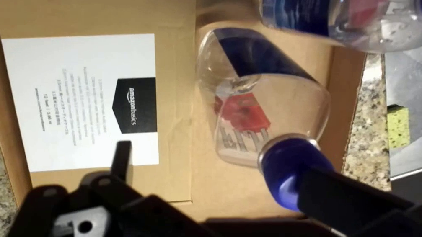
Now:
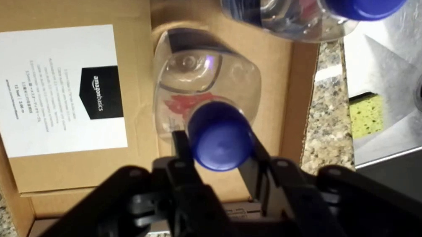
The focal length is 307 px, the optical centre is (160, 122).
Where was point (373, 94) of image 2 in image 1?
[399, 107]
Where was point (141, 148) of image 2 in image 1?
[173, 166]
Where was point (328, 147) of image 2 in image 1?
[364, 163]
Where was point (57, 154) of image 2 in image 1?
[80, 170]
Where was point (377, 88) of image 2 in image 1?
[403, 100]
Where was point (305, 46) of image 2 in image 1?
[349, 53]
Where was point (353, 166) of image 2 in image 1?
[389, 182]
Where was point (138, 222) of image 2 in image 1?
on the gripper
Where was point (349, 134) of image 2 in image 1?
[386, 149]
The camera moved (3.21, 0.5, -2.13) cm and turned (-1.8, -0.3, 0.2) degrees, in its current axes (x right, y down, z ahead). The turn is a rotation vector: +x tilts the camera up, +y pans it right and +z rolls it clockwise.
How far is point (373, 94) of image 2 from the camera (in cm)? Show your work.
In image 1: (399, 107)
Lens distortion: small
With the camera's turn undone = (399, 107) rotated by (1.8, 0.3, -0.2) degrees = (402, 96)
Shift in x = 402 - 373 = 29 px
Pixels from centre = 402 - 160 = 242 px
Depth = (focal length * move right - pixels from centre * move ahead) / shift = (307 * 3.21 - 242 * (-2.13)) / 29 = (985.47 - (-515.46)) / 29 = 1500.93 / 29 = 51.8 cm
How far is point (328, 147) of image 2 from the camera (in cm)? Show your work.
In image 1: (364, 163)
Lens distortion: small
With the camera's turn undone = (364, 163) rotated by (1.8, 0.3, -0.2) degrees = (366, 153)
Shift in x = 366 - 328 = 38 px
Pixels from centre = 366 - 160 = 206 px
Depth = (focal length * move right - pixels from centre * move ahead) / shift = (307 * 3.21 - 206 * (-2.13)) / 38 = (985.47 - (-438.78)) / 38 = 1424.25 / 38 = 37.5 cm
